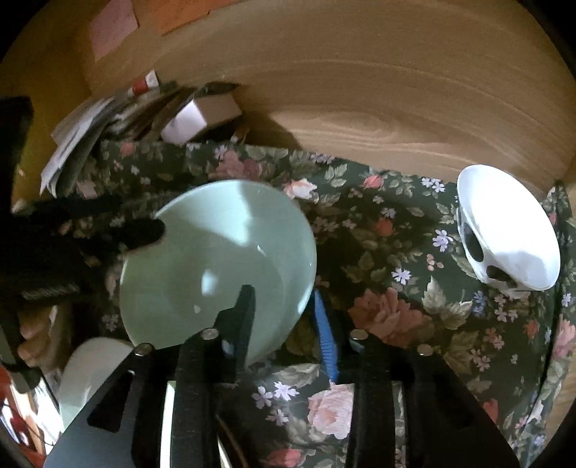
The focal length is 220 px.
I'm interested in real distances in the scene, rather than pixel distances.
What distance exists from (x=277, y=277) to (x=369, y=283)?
0.070 m

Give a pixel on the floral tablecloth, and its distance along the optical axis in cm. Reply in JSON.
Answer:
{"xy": [378, 259], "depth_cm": 16.9}

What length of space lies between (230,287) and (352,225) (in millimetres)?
117

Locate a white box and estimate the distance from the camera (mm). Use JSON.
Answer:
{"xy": [194, 115], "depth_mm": 217}

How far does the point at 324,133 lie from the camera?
26.5cm

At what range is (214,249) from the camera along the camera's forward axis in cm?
17.5

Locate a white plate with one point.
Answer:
[86,374]

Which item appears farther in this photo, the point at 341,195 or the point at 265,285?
the point at 341,195

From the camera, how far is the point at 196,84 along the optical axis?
10.02 inches

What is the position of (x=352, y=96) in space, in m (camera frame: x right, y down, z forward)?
(0.082, -0.164, 0.209)

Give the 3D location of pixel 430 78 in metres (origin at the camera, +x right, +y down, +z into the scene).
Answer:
(0.155, -0.168, 0.148)

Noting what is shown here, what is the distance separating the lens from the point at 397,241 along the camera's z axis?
17.5cm

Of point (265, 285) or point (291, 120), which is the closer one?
point (265, 285)

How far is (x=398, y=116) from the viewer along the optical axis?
205mm

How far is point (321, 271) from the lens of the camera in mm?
172

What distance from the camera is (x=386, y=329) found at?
136 millimetres

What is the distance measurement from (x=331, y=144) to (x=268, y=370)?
0.269m

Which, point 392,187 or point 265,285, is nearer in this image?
point 265,285

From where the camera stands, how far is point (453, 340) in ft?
0.382

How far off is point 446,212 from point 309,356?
194mm

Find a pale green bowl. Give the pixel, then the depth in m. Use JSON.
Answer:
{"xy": [230, 238], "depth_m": 0.177}
